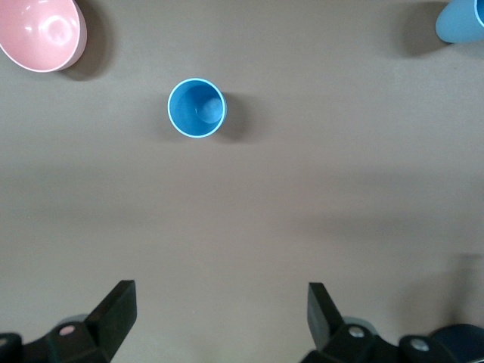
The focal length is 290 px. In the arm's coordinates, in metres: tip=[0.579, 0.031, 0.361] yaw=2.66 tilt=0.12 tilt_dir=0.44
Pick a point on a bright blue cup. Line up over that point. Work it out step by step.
Bright blue cup: pixel (197, 109)
Going straight down, the gripper lands at: (250, 173)
Error right in the picture ≈ -0.088 m
Error up in the picture ≈ 0.112 m
Picture right, in the arm's axes = (cos(yaw), sin(yaw)) = (cos(2.66), sin(2.66)) = (-0.886, 0.463)
Picture up, in the arm's axes = (-sin(yaw), cos(yaw)) = (-0.463, -0.886)
Move = error right × picture right + error up × picture up = -0.088 × (-0.886, 0.463) + 0.112 × (-0.463, -0.886) = (0.026, -0.140) m
New position = tip + move = (0.579, 0.031) + (0.026, -0.140) = (0.605, -0.109) m
Distance to move = √(0.026² + (-0.140)²) = 0.142 m
Already lined up (within 0.02 m)? 0.142 ≥ 0.02, so no
